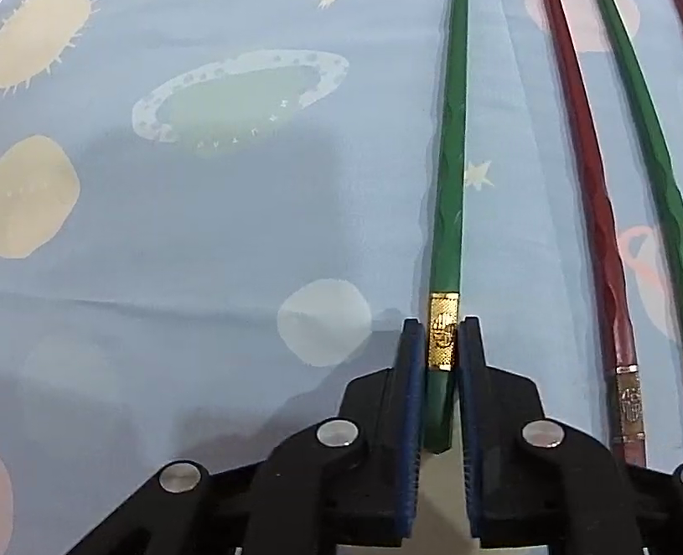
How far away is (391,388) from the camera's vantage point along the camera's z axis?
9.3cm

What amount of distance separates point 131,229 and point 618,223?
0.480ft

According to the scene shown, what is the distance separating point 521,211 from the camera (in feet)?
0.45

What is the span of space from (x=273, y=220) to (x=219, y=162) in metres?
0.03

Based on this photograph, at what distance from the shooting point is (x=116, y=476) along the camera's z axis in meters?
0.13

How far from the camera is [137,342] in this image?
0.14 meters

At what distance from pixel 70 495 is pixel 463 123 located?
164 mm

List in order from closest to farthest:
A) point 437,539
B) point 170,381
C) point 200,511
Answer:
1. point 200,511
2. point 437,539
3. point 170,381

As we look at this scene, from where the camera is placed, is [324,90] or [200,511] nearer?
[200,511]

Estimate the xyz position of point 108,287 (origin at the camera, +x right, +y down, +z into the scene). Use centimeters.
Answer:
(-7.1, 0.5, 14.6)

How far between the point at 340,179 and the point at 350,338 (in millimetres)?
46

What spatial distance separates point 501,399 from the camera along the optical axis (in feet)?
0.29

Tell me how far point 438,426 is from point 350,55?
11.9cm

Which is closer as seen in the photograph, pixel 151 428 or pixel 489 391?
pixel 489 391

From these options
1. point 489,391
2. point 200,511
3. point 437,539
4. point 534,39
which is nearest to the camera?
point 200,511

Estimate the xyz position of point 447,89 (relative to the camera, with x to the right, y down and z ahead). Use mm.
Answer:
(33, -59, 152)

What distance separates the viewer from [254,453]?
0.416 ft

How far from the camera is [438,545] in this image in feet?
0.37

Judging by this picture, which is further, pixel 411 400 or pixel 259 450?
pixel 259 450

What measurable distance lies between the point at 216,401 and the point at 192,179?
0.07 meters

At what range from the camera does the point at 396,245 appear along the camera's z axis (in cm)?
14.0

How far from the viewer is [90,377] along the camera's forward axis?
138 millimetres

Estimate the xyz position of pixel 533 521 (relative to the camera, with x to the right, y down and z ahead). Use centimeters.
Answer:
(2.5, 3.6, 6.4)
